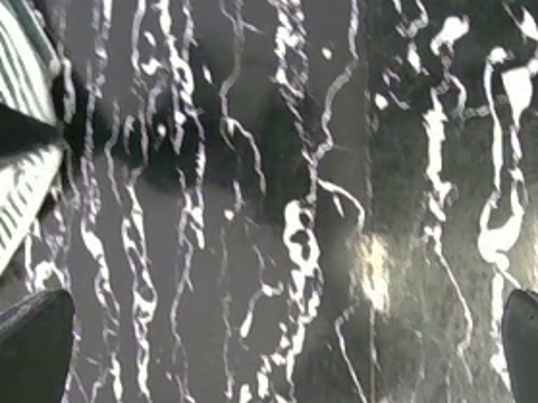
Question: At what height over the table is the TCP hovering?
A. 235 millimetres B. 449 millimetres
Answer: A

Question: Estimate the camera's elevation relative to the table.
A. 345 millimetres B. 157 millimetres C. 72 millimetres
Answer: A

